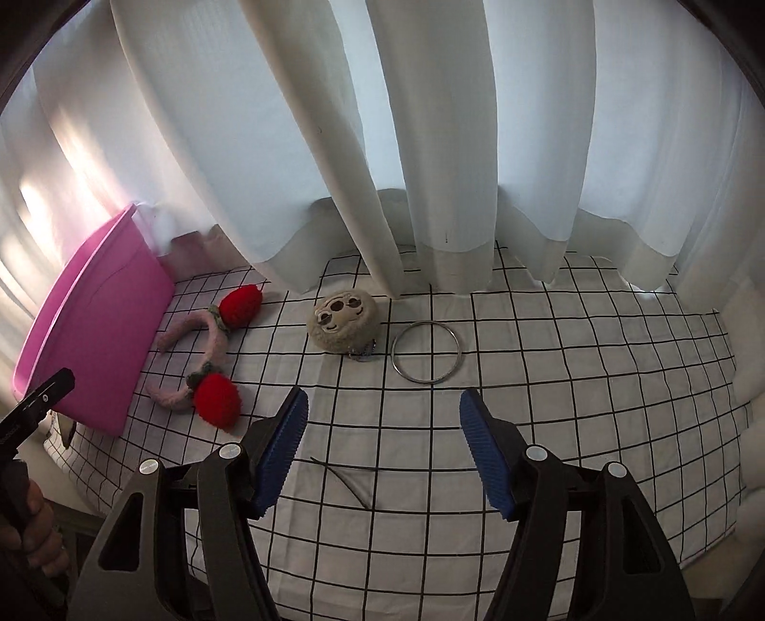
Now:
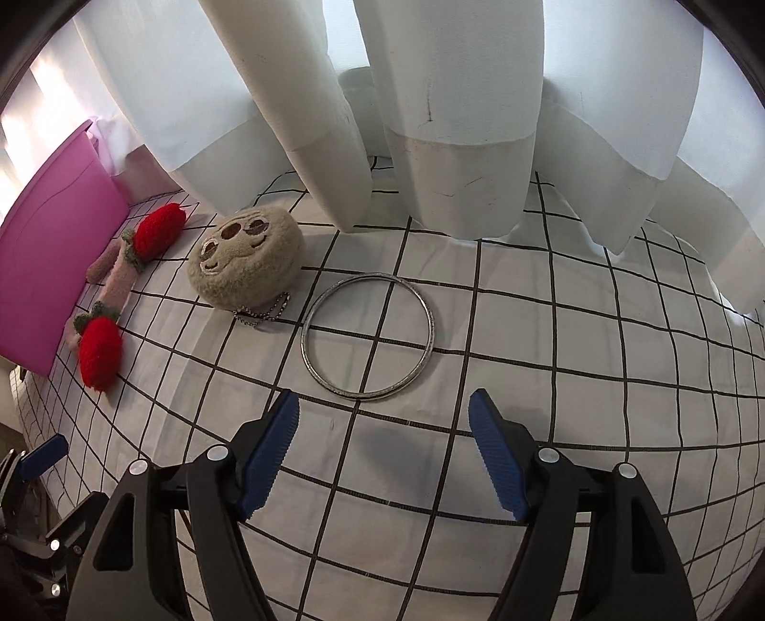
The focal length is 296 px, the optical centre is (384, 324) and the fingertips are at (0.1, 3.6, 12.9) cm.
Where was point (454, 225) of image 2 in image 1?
[458, 289]
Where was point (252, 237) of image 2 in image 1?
[355, 309]
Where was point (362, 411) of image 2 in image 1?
[436, 388]
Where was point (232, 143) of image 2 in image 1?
[299, 241]
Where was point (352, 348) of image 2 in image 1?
[421, 360]
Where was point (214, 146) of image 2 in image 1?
[289, 244]
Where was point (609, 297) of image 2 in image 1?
[547, 309]
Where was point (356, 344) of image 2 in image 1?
[423, 358]
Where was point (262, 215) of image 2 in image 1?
[353, 295]
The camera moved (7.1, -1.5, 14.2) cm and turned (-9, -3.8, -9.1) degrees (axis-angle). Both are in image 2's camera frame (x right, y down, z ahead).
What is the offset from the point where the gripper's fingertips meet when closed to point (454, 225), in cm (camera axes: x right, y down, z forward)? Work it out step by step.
Match in image 1: (458, 289)
Lens distortion: small
With the camera's turn undone = (458, 289) rotated by (9, 3.8, 9.1) degrees = (490, 254)
Shift in x = 490 - 454 = 36 px
Pixels from centre = 490 - 384 = 106 px
Depth = (focal length * move right - pixels from centre * move ahead) / shift = (296 * 7.1 - 106 * 14.2) / 36 = (2101.6 - 1505.2) / 36 = 596.4 / 36 = 16.6 cm
Right of the camera ≈ 4.2 cm
Down from the camera ≈ -5.9 cm
From the fingertips = (right, down, depth) - fingertips = (4.2, -5.9, 16.6) - (0.1, 3.6, 12.9) = (4.1, -9.5, 3.7) cm
Between the fingers? no
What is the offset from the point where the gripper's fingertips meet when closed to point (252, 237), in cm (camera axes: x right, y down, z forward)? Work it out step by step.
Match in image 1: (355, 309)
Lens distortion: too large to triangulate
Depth by eye ≈ 15.2 cm
Right of the camera ≈ -7.5 cm
Down from the camera ≈ -4.9 cm
From the fingertips = (right, down, depth) - fingertips = (-7.5, -4.9, 15.2) - (0.1, 3.6, 12.9) = (-7.6, -8.5, 2.3) cm
Between the fingers? no
